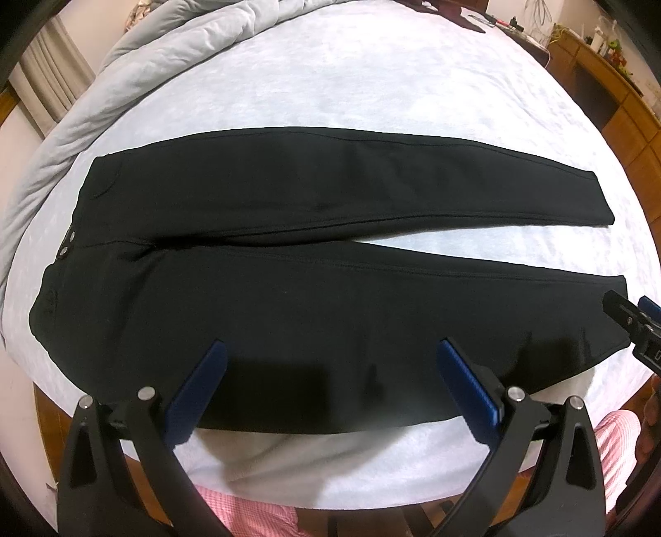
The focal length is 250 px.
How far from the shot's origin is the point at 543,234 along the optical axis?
23.7cm

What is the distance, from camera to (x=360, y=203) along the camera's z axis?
23.6 cm

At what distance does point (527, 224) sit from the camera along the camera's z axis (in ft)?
0.80

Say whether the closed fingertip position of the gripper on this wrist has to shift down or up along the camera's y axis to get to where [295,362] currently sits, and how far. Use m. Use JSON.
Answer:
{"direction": "down", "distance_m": 0.035}

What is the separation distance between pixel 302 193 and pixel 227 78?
1.275 feet

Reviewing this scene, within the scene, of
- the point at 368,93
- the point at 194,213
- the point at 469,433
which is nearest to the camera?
the point at 469,433

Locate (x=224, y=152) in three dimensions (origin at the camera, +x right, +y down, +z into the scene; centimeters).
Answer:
(-12.2, -13.9, 24.9)

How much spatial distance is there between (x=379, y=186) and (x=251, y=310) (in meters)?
0.17

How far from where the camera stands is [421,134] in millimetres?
293

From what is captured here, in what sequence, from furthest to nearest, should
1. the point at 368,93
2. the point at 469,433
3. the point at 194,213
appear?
1. the point at 368,93
2. the point at 194,213
3. the point at 469,433

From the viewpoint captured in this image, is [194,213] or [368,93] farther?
[368,93]

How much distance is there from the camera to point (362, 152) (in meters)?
0.25

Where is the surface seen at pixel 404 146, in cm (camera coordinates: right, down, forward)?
(8.3, -14.4, 25.4)

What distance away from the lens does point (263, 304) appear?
20.7 cm

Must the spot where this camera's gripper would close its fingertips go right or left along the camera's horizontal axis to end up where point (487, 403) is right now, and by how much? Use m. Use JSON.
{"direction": "right", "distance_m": 0.055}

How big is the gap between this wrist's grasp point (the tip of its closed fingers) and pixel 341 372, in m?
0.07

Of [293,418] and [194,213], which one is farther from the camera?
[194,213]

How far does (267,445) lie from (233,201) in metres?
0.23

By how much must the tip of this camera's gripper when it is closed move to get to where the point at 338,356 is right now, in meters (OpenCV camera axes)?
(0.006, 0.031, 0.065)

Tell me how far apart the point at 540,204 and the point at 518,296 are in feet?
0.49

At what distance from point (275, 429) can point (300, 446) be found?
2.7cm

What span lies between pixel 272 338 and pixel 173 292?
10.9cm

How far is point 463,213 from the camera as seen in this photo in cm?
23.5

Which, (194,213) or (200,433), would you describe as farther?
(194,213)

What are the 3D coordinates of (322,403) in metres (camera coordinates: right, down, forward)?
(-0.006, 0.102, 0.182)

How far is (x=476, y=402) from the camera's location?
76 millimetres

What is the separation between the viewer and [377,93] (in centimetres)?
33.0
